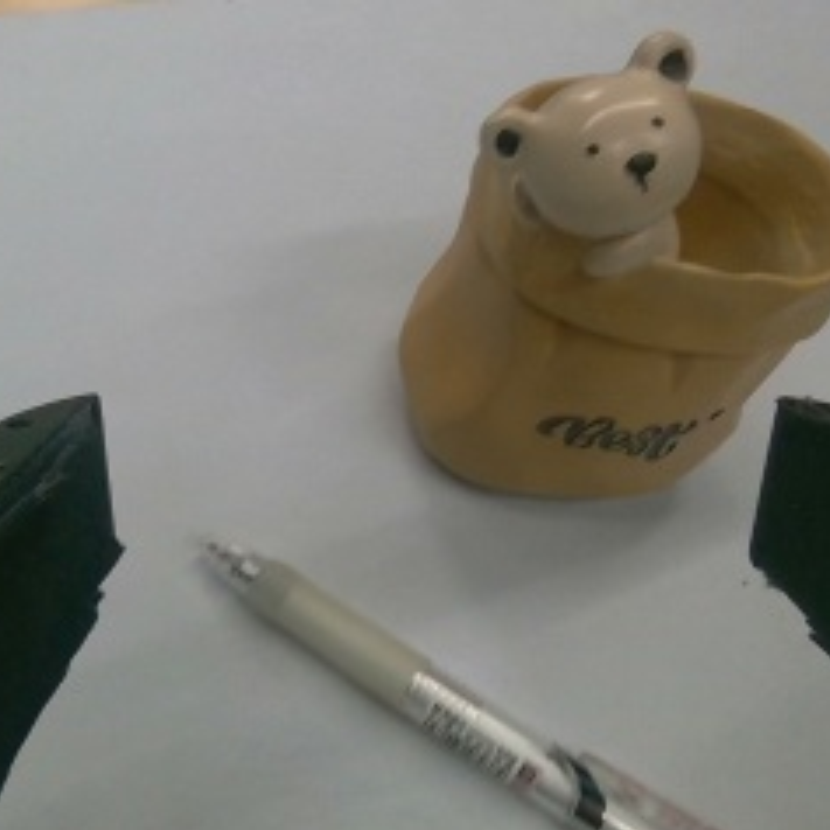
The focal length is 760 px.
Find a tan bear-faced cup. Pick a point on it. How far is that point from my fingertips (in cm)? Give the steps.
Where the fingertips would meet: at (421, 433), depth: about 11.2 cm
Tan bear-faced cup: at (660, 246), depth: about 13.1 cm
Ahead = object depth - fingertip depth = 13.1 - 11.2 = 1.9 cm
Right of the fingertips: about 4.3 cm
Down from the fingertips: about -3.2 cm
Total distance = sqrt(ahead^2 + right^2 + down^2) = sqrt(1.9^2 + 4.3^2 + (-3.2)^2) = 5.7 cm
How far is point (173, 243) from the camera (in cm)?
23.3
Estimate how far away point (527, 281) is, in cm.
14.5
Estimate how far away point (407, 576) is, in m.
0.17
